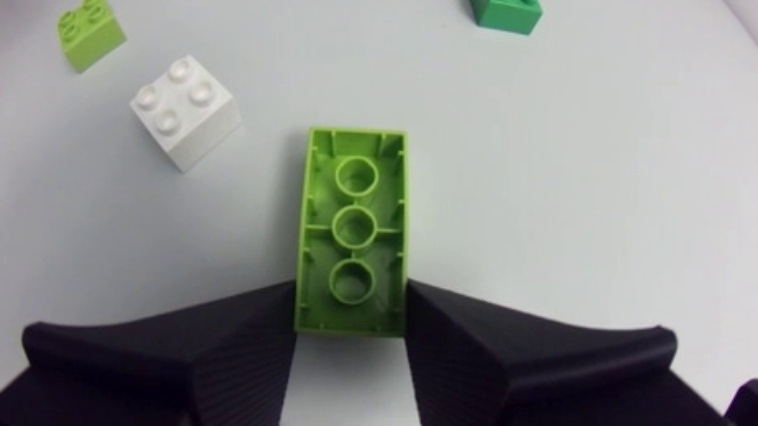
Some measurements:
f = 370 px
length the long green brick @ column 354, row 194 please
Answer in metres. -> 0.063 meters
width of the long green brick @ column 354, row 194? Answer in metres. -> 0.031 meters
